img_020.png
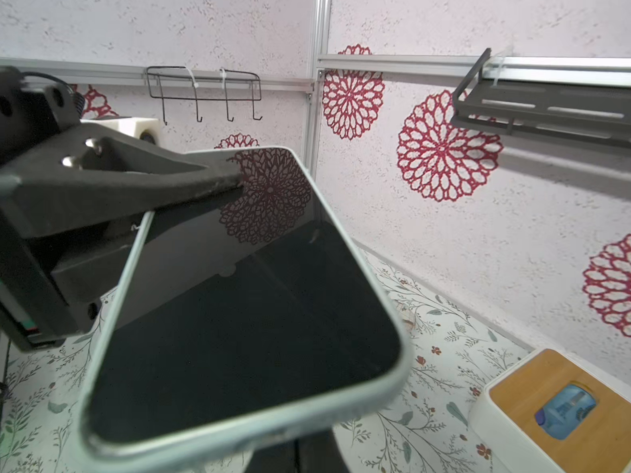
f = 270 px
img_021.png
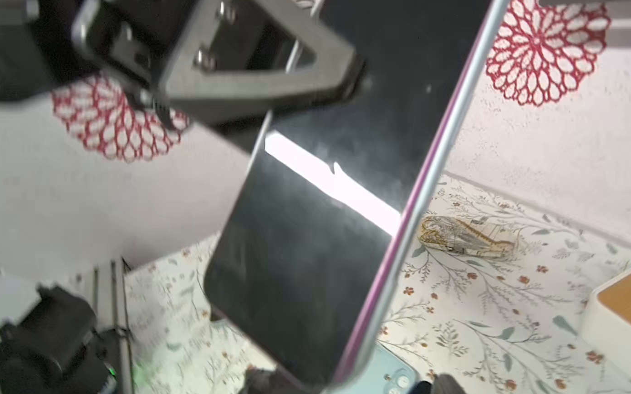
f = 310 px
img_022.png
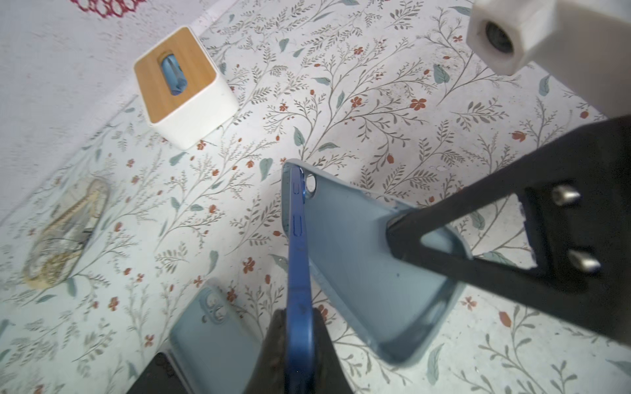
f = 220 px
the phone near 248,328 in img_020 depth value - 2.6 inches
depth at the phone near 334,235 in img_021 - 4.1 inches
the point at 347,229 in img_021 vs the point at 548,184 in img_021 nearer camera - The point at 347,229 in img_021
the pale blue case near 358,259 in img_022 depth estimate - 5.3 inches
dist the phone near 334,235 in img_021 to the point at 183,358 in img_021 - 17.2 inches
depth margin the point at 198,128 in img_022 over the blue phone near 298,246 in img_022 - 9.8 inches
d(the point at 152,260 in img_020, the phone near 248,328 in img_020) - 1.7 inches
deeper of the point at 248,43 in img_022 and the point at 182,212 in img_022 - The point at 248,43 in img_022
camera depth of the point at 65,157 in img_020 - 3.7 inches
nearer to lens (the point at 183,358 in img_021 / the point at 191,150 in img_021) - The point at 183,358 in img_021
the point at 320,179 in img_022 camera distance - 6.1 inches
